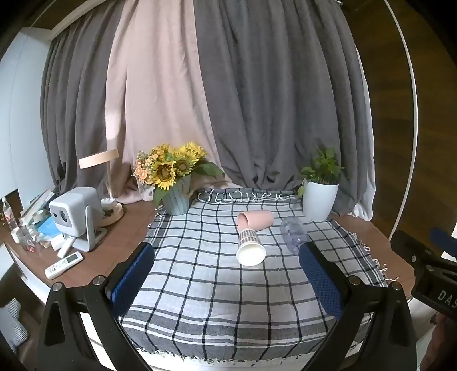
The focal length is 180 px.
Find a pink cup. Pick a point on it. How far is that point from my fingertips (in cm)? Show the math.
Where the fingertips would meet: at (225, 239), depth ≈ 13.1 cm
Pink cup: at (255, 219), depth ≈ 54.0 cm
Forward = object depth − fingertip depth = 54.0 − 13.1 = 40.9 cm
Right of the fingertips ≈ 9.1 cm
Down from the fingertips ≈ 4.4 cm
Distance = √(forward² + right² + down²) = √(40.9² + 9.1² + 4.4²) = 42.1 cm
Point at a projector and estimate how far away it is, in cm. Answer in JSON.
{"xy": [75, 214], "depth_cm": 38.2}
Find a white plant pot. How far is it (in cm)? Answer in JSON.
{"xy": [319, 201], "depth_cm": 57.0}
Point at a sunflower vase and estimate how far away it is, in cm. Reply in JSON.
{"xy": [177, 197], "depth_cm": 63.8}
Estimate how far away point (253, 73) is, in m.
0.554
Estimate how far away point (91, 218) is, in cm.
43.6
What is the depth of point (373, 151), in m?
0.522
